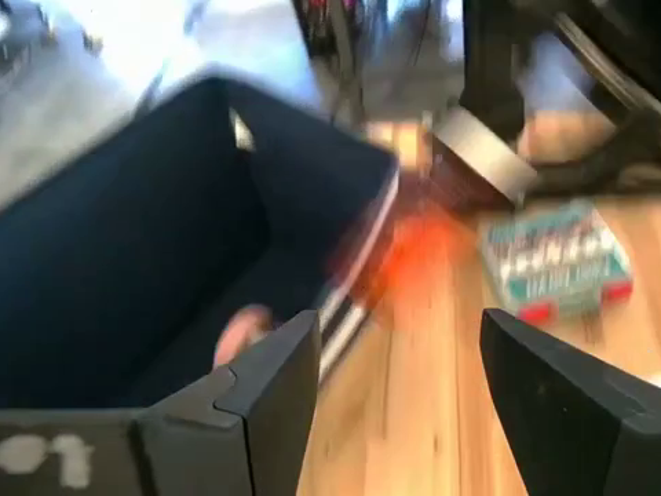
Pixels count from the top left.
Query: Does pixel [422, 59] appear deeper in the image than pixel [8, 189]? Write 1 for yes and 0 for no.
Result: 0
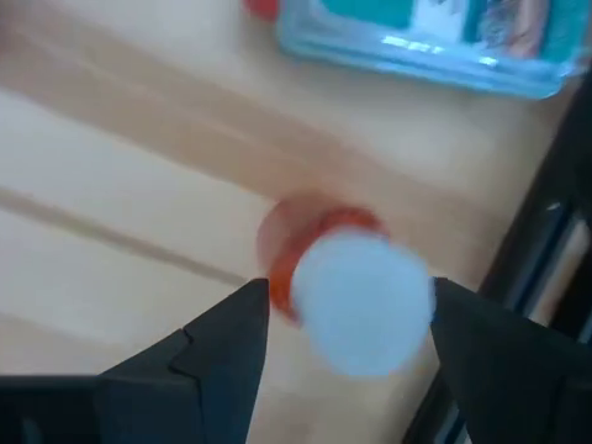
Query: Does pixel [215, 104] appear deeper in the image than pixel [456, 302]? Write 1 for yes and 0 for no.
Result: 1
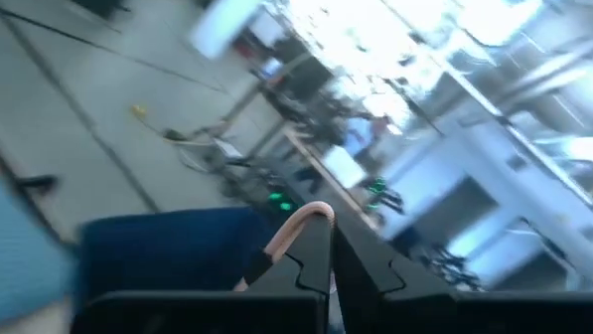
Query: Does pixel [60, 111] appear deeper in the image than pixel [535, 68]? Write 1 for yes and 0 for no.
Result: 0
